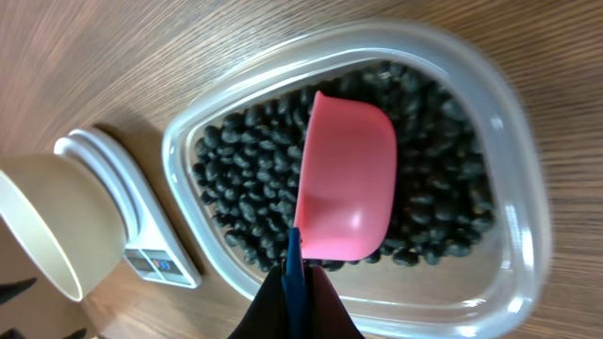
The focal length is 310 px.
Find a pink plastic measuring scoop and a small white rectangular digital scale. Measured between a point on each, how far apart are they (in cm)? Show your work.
Pink plastic measuring scoop: at (349, 163), depth ≈ 12.3 cm
Small white rectangular digital scale: at (155, 255), depth ≈ 36.6 cm
Offset across the image ≈ 22.0 cm
Depth offset = 36.6 - 12.3 = 24.3 cm
Distance = sqrt(offset across the image^2 + depth offset^2) = sqrt(22.0^2 + 24.3^2) = 32.8 cm
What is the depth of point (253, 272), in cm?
18.1
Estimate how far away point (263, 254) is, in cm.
17.6
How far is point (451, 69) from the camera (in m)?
0.075
